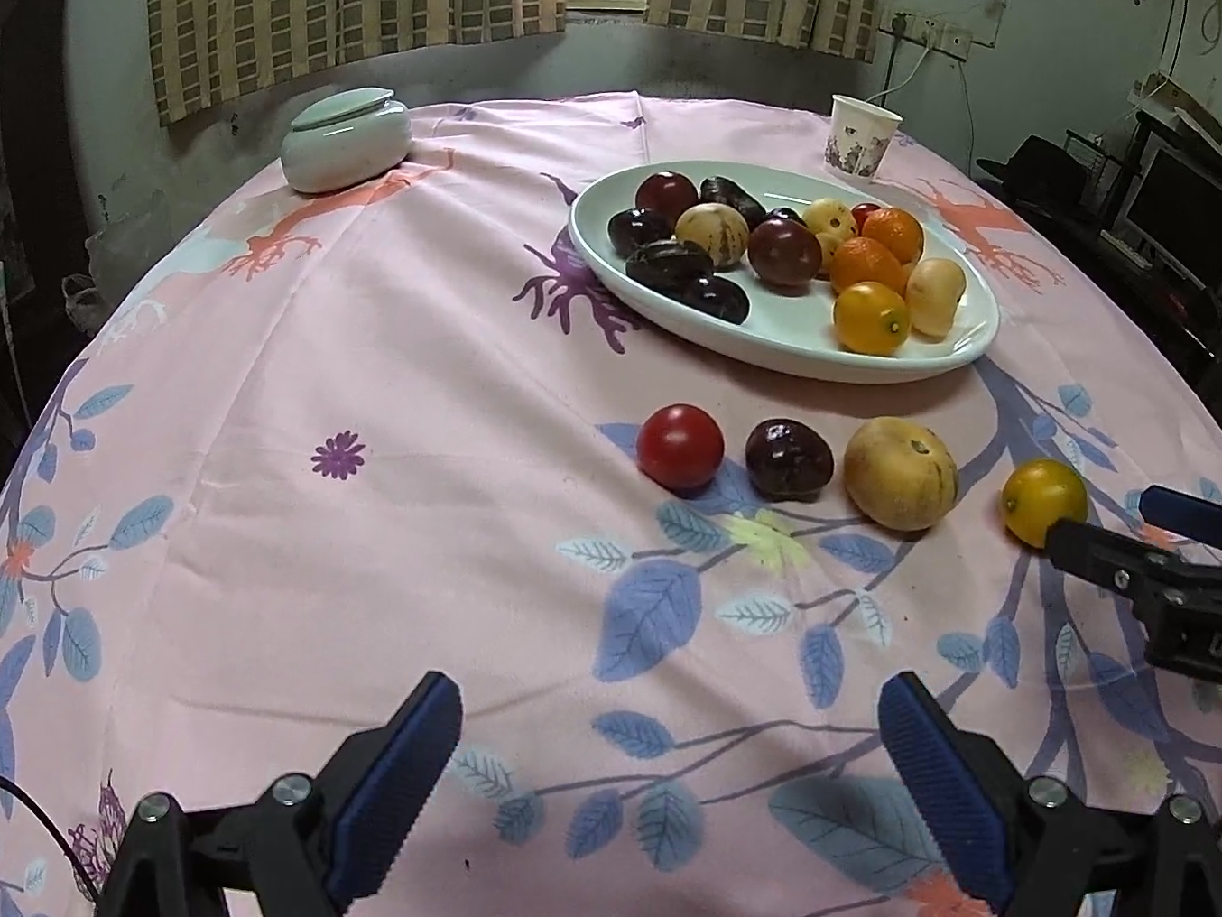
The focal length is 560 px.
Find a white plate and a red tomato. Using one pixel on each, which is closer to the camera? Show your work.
White plate: pixel (781, 321), depth ≈ 26.9 cm
Red tomato: pixel (680, 443), depth ≈ 19.0 cm
Comparison: 19.0 < 26.9
Closer: red tomato
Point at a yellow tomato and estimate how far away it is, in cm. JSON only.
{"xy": [1041, 492], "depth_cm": 18.6}
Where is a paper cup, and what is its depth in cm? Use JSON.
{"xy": [860, 134], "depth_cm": 41.3}
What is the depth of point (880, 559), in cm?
19.3
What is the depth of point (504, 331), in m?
0.253
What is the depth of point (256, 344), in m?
0.238
